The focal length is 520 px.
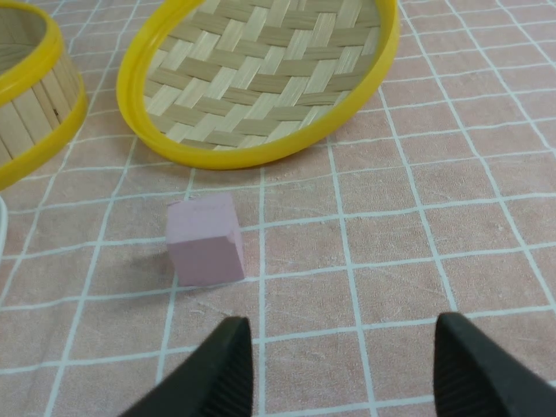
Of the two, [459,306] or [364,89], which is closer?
[459,306]

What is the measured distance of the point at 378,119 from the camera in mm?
395

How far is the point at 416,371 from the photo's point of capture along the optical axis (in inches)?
9.25

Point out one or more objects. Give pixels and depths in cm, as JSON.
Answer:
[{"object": "steamer basket", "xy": [1, 125], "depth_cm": 37.2}, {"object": "pink cube", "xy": [204, 241], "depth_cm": 27.2}]

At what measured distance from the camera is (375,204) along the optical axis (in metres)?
0.323

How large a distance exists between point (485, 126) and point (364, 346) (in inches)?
8.13

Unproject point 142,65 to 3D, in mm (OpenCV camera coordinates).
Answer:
(-113, -120, 455)

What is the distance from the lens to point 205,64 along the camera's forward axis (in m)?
0.450

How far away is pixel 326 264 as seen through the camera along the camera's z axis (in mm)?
291

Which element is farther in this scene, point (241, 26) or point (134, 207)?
point (241, 26)

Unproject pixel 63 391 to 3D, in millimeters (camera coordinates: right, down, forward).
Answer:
(-100, 85, 254)

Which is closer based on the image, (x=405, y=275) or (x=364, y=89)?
(x=405, y=275)

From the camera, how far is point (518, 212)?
30.2 cm

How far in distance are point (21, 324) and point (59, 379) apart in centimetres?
4.9

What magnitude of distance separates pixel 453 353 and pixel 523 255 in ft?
0.670

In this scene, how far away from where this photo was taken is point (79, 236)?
13.20 inches

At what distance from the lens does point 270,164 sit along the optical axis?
369 mm
